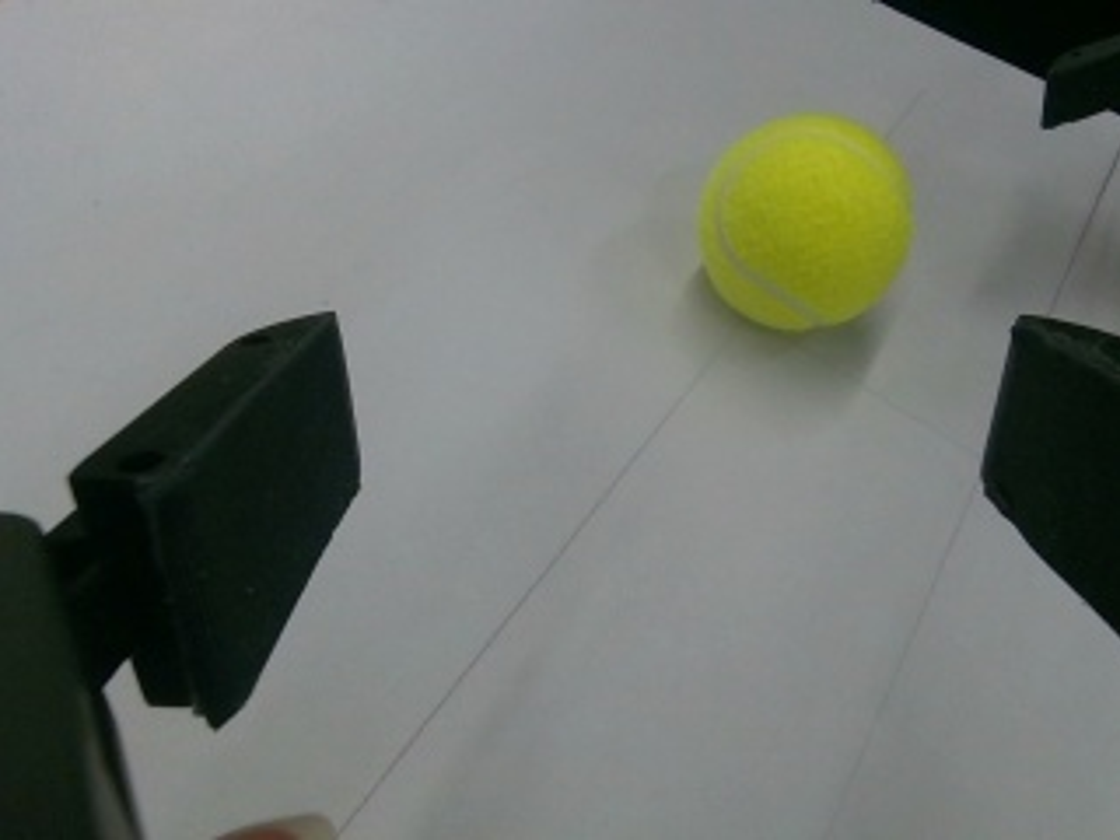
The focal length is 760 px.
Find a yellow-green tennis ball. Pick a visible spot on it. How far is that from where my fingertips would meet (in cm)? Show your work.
Where the fingertips would meet: pixel (656, 387), depth ≈ 10.8 cm
Yellow-green tennis ball: pixel (806, 201), depth ≈ 21.4 cm
Ahead = object depth - fingertip depth = 21.4 - 10.8 = 10.6 cm
Right of the fingertips ≈ 4.7 cm
Down from the fingertips ≈ -5.7 cm
Straight-line distance = √(ahead² + right² + down²) = √(10.6² + 4.7² + (-5.7)²) = 12.9 cm
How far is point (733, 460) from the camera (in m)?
0.232
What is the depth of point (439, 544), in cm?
20.1
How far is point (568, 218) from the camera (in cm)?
27.5
